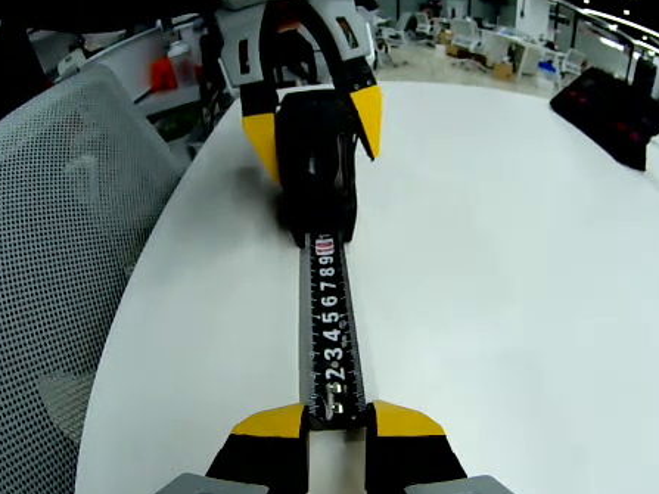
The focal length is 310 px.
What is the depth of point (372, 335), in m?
0.154
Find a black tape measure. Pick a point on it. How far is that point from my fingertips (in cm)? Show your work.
Where the fingertips would meet: at (347, 393), depth ≈ 12.5 cm
Black tape measure: at (336, 384), depth ≈ 12.3 cm
Forward = object depth - fingertip depth = 12.3 - 12.5 = -0.2 cm
Right of the fingertips ≈ -0.5 cm
Down from the fingertips ≈ -0.6 cm
Distance = sqrt(forward^2 + right^2 + down^2) = sqrt((-0.2)^2 + (-0.5)^2 + (-0.6)^2) = 0.8 cm
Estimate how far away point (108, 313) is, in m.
0.185
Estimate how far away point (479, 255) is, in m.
0.190
